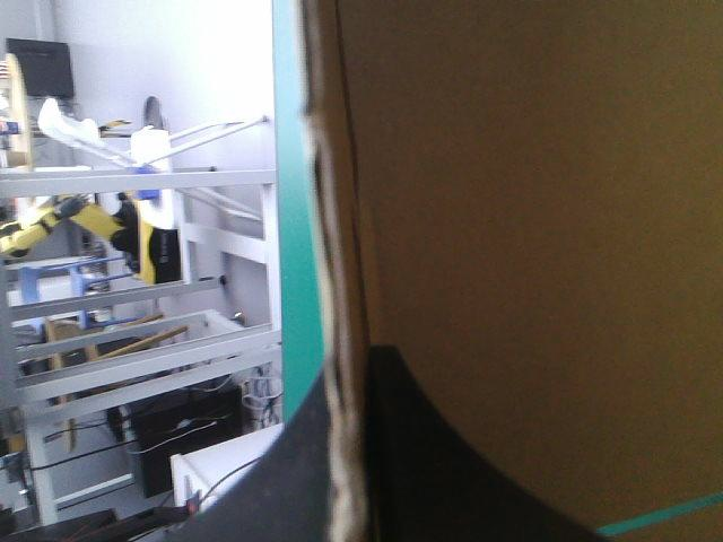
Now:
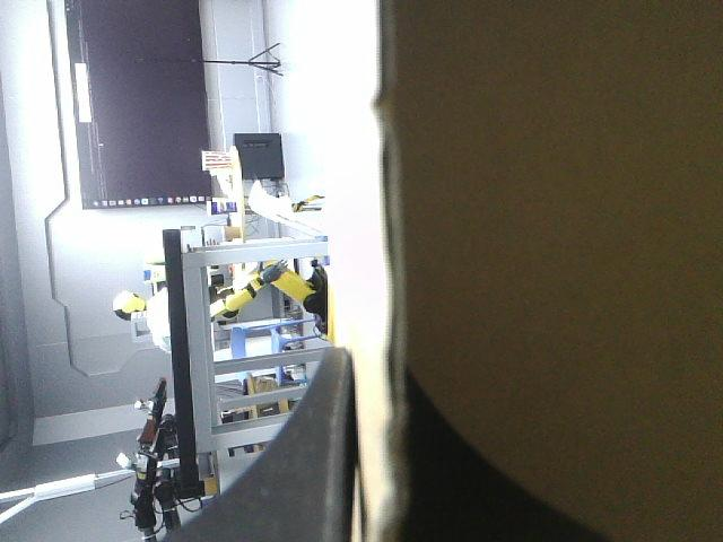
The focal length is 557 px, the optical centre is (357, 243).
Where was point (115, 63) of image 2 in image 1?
out of view
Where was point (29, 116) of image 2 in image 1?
out of view
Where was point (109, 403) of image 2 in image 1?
out of view
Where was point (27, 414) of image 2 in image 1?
out of view
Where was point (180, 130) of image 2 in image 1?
out of view
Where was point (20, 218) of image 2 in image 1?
out of view
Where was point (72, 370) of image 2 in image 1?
out of view
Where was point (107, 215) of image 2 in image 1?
out of view
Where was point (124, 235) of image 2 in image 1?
out of view
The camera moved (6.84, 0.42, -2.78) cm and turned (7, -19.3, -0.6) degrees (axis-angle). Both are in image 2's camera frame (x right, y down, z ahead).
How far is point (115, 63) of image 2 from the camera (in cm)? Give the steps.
Same point in image 1: out of view, so can't triangulate
Depth ≈ 441.2 cm
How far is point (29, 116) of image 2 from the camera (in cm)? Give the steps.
Same point in image 1: out of view, so can't triangulate
Depth ≈ 430.2 cm
